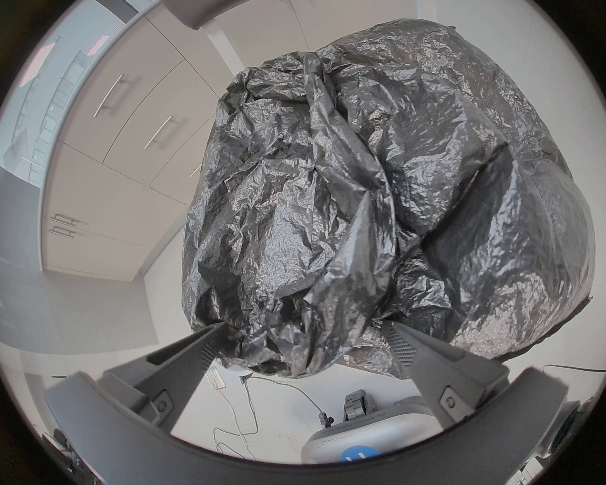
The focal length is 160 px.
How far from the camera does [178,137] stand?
17.14 inches

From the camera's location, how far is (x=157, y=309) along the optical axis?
0.798m

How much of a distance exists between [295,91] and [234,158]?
0.097 m

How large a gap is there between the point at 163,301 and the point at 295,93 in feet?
3.936

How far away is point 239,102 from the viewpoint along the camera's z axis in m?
0.163

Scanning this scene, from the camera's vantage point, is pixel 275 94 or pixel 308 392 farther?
pixel 308 392

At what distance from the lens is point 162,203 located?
23.49 inches

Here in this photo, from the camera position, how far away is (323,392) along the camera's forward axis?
0.455 m

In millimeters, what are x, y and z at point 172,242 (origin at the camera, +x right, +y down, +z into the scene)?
(-813, 4, 855)

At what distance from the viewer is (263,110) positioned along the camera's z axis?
0.522 ft

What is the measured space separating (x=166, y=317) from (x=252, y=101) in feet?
3.792

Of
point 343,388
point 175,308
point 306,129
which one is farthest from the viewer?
point 175,308

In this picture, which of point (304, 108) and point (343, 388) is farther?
point (343, 388)

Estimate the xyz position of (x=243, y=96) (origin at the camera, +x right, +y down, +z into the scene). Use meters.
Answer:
(-0.077, -0.189, 0.161)

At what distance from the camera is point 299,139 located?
137mm

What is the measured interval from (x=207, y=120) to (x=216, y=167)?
546 mm

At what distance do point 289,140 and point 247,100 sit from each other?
0.349 ft

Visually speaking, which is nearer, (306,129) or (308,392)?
(306,129)

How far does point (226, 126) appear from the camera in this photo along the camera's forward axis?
0.547 feet

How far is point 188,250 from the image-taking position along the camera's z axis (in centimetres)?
12.2

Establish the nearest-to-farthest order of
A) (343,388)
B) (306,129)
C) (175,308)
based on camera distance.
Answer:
(306,129) → (343,388) → (175,308)

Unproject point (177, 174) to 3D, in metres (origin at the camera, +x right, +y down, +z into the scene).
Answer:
(-0.520, -0.280, 0.547)

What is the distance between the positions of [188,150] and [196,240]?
62.5 centimetres
